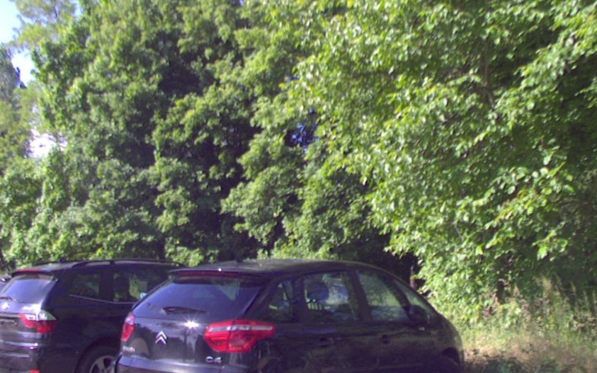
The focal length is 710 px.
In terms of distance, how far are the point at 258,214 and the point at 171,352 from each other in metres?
19.2

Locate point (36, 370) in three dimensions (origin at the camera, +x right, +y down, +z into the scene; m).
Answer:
(-2.89, 1.96, 7.41)

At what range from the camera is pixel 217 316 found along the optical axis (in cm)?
554

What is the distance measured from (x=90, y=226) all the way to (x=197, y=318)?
2342 cm

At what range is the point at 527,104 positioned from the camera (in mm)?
11408

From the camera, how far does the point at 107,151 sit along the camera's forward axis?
93.1ft

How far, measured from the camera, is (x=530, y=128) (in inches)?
486

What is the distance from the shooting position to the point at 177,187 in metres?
30.1

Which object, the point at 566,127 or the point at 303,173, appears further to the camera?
the point at 303,173

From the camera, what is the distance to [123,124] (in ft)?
91.1

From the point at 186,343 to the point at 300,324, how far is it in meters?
0.95

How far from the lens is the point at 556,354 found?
7.66 m

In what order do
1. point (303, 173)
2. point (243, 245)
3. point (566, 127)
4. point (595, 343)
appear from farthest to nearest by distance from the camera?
point (243, 245), point (303, 173), point (566, 127), point (595, 343)

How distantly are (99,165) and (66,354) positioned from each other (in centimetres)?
2219

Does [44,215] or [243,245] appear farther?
[44,215]

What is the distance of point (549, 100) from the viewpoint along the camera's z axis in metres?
11.6

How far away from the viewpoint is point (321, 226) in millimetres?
21204

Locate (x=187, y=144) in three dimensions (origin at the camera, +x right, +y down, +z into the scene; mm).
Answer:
(-4267, -1551, 27018)

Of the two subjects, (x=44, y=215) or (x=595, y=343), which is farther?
(x=44, y=215)

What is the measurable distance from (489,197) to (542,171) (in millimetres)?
1584

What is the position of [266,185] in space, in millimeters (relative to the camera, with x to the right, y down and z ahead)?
(-1023, -2, 22064)

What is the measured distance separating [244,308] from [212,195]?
69.4 feet

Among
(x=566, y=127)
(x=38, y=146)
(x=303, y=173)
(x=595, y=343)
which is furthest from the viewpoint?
(x=38, y=146)
